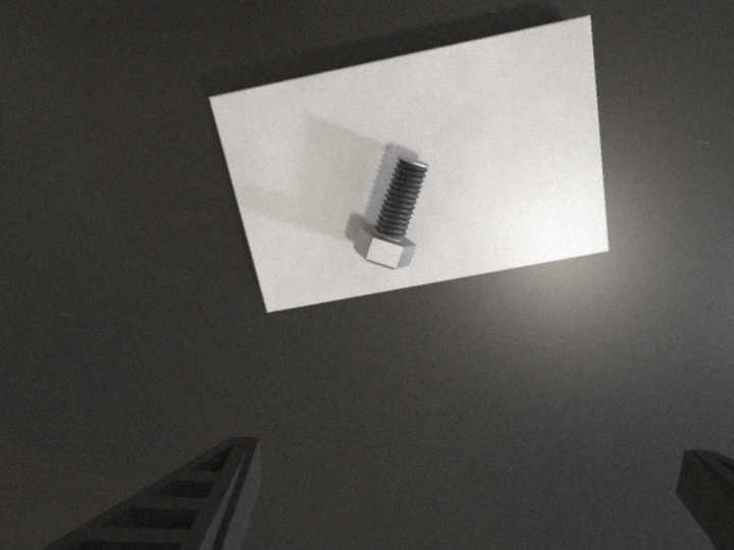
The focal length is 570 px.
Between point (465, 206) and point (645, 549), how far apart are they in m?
0.341

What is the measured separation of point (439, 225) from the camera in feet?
1.159

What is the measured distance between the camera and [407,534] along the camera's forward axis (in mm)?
475

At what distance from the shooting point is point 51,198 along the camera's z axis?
0.398m

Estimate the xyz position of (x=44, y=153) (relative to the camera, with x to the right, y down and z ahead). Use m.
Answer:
(-0.219, -0.083, 0.388)

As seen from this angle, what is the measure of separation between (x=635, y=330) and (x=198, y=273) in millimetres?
318

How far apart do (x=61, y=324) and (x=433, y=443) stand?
29.6 cm

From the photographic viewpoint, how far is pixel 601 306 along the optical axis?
410 mm

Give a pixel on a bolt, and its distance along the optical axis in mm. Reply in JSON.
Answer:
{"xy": [394, 218], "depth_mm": 330}

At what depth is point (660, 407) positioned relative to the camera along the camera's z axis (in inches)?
17.05

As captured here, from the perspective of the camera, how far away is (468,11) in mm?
354

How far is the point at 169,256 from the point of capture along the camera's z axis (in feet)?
1.339

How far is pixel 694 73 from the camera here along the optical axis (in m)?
0.361

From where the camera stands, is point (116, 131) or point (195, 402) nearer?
point (116, 131)

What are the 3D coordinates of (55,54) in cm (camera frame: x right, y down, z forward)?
(-20.1, -14.2, 36.9)

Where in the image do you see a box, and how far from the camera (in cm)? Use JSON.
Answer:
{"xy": [439, 113], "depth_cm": 33.3}

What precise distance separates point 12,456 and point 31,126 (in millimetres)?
1298

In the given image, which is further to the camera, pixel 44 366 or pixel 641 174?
pixel 44 366

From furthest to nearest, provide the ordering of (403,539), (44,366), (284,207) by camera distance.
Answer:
1. (403,539)
2. (44,366)
3. (284,207)
